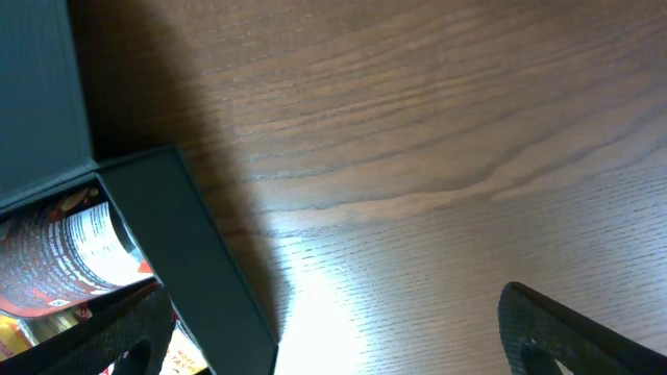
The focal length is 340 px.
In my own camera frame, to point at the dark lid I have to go up.
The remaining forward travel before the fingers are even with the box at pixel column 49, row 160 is 80 millimeters.
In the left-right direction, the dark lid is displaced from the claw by 142 millimeters left.
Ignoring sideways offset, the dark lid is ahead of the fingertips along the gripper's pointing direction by 89 millimeters.
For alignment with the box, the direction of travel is left.
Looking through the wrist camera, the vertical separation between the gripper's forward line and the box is 15 millimeters up.
